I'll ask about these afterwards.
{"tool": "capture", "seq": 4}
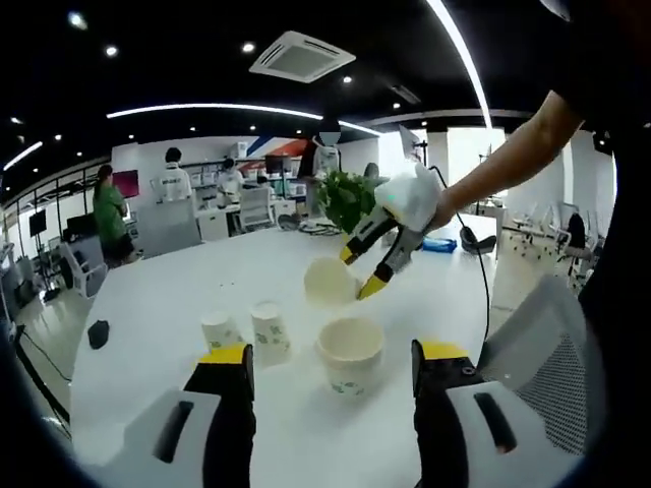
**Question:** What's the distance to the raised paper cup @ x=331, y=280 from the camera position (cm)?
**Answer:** 28.8

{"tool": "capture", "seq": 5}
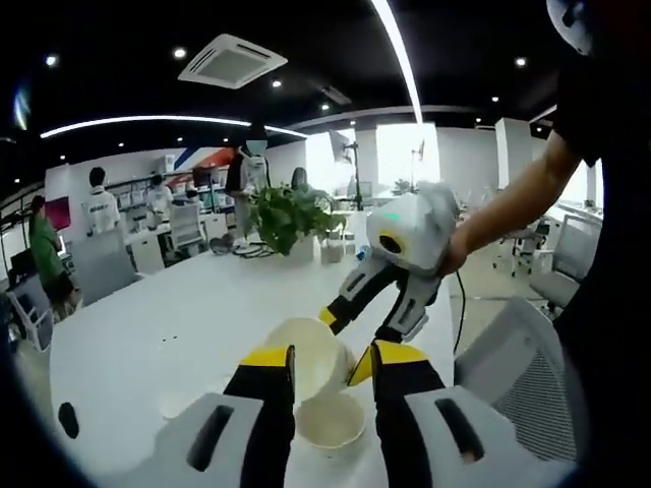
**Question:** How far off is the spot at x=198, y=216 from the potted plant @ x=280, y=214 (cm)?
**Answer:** 253.2

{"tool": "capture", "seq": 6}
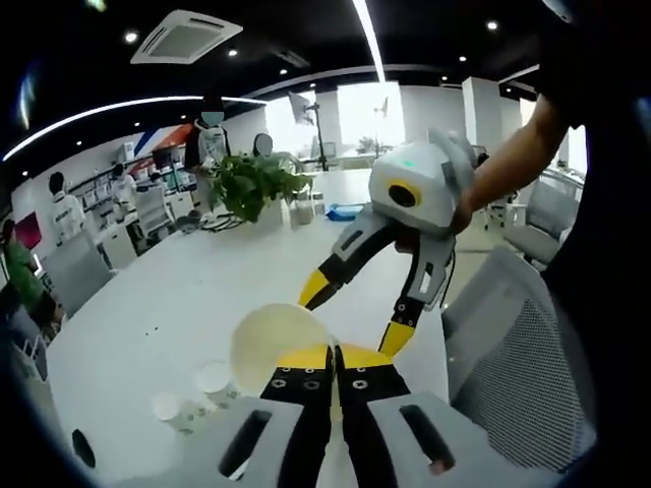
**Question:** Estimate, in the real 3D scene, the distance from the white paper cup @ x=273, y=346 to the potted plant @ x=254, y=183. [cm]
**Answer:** 64.6

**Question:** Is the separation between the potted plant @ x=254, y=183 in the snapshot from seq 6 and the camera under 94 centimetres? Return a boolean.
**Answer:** True

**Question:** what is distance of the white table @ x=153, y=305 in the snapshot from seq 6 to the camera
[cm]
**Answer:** 43.7

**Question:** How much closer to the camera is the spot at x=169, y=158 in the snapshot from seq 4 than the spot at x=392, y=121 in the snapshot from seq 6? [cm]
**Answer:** 293.1

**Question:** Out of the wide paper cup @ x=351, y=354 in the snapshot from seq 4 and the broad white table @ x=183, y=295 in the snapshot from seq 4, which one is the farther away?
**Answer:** broad white table

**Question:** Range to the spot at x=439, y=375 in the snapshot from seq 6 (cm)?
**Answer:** 24.9

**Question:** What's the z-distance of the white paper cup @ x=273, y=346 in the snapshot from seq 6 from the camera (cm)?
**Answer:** 12.6

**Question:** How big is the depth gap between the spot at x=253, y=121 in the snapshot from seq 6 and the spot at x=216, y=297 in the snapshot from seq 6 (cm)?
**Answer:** 478.5

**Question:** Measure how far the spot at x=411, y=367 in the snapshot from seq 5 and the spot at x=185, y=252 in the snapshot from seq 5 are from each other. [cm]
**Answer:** 318.0

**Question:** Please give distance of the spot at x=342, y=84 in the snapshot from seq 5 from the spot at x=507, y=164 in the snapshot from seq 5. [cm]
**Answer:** 384.4

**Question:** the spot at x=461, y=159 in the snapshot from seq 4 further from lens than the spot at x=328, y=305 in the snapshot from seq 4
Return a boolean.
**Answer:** True

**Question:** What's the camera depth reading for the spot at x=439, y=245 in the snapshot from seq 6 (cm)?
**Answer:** 17.0

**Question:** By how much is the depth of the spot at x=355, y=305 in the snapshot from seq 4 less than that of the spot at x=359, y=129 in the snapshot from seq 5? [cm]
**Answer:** 495.4

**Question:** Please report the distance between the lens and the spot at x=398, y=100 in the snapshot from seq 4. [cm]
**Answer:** 388.5

